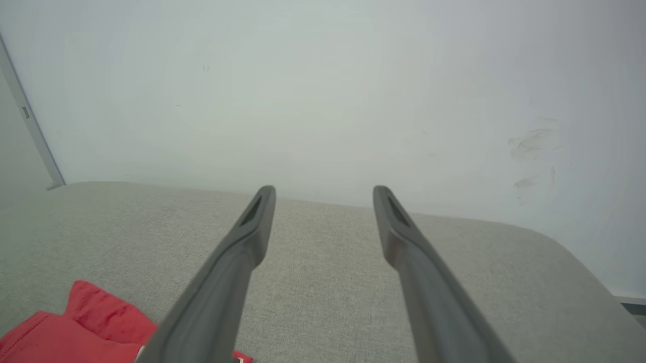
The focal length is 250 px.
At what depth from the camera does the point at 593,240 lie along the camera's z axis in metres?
0.559

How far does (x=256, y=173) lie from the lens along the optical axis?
0.676 metres

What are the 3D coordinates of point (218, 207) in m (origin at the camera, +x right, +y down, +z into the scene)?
(-0.194, 0.054, 0.466)

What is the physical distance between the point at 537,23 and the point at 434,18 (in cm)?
18.5

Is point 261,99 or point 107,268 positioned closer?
point 107,268

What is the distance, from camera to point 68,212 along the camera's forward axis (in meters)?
0.445

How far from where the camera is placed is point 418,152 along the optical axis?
566 millimetres

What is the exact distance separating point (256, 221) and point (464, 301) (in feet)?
0.216

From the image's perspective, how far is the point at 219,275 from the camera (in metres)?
0.067

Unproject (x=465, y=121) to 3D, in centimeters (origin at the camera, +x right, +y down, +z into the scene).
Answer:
(30.7, -12.2, 52.1)

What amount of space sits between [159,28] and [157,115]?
217 millimetres

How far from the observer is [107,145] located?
757mm

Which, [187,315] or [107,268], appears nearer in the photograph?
[187,315]

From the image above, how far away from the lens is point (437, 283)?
0.215 ft

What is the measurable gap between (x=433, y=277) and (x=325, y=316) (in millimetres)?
229

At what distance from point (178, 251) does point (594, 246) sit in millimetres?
897

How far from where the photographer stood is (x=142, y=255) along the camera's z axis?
339 millimetres

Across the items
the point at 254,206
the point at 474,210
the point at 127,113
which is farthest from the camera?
the point at 127,113

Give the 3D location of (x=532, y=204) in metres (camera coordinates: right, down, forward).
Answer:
(0.492, 0.060, 0.558)

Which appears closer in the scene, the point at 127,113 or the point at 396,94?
the point at 396,94

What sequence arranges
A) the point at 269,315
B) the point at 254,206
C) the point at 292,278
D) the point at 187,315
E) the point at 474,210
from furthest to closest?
the point at 474,210 > the point at 292,278 > the point at 269,315 > the point at 254,206 > the point at 187,315

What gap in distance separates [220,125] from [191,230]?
1.105 ft

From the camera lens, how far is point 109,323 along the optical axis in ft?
0.772
